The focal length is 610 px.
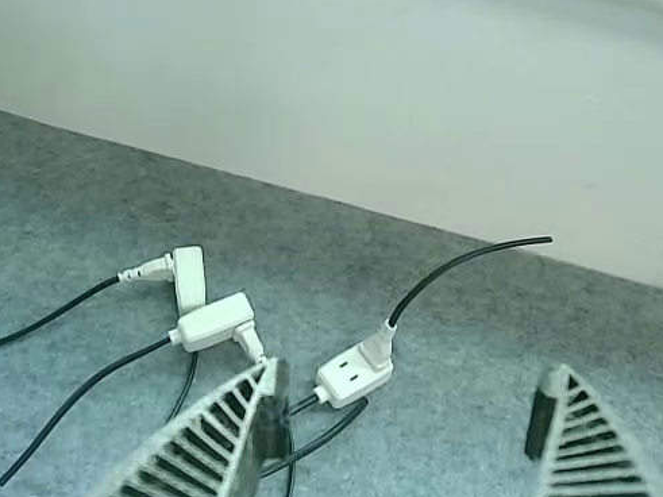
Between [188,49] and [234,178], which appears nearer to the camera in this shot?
[188,49]

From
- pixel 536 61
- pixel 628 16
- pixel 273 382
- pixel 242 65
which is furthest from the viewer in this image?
pixel 242 65

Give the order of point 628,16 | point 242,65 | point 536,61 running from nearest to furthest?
point 628,16 → point 536,61 → point 242,65

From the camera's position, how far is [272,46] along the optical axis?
1.480ft

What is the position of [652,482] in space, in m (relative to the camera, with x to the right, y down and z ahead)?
(0.047, 0.034, 0.089)

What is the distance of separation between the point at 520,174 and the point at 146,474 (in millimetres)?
446

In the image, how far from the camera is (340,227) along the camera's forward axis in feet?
1.727

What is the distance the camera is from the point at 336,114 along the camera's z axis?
0.481 meters

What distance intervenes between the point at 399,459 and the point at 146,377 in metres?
0.179

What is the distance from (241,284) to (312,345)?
7.6 cm

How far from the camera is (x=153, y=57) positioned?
0.481 m

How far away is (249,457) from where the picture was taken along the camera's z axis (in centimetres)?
9.7

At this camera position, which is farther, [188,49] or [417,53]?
[188,49]

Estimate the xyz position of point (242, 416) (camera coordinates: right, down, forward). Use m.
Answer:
(-0.015, 0.028, 0.100)

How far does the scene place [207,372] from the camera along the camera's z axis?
0.423 meters

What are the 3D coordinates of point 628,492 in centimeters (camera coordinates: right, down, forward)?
(4.3, 3.6, 8.9)

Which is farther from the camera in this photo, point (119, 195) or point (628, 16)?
point (119, 195)

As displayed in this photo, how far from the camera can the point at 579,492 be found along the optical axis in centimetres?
9.0

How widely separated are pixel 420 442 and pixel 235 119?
0.292 meters

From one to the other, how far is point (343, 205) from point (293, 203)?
0.045 meters

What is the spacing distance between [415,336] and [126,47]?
0.318 meters

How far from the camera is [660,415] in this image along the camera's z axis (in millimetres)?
457

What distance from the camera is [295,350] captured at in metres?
0.444
